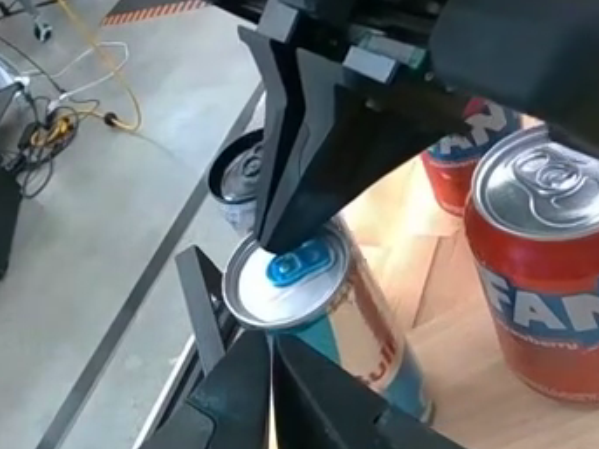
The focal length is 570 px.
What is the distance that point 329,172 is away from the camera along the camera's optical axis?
0.197 m

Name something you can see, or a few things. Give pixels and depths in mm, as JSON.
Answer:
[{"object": "blue-tabbed can", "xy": [304, 296], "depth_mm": 202}]

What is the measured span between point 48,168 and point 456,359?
8.607ft

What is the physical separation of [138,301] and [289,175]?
1.662m

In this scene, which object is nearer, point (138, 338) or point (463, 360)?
point (463, 360)

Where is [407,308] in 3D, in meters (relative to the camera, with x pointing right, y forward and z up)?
(0.071, 0.392, -0.057)

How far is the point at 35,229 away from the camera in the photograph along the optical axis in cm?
228.5

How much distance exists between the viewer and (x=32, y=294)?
79.27 inches

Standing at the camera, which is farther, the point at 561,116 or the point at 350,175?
the point at 350,175

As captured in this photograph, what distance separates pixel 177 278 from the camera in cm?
175.7

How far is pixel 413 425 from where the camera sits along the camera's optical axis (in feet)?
0.228

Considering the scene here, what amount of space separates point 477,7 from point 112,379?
1.653 m

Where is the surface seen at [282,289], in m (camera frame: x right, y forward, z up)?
(-0.007, 0.208, -0.024)

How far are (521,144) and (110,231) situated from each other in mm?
1997

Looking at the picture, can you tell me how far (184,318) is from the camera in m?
1.633

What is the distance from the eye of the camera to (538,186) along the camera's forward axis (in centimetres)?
21.0

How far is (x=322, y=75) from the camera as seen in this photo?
0.579 feet

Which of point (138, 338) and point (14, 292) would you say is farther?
point (14, 292)
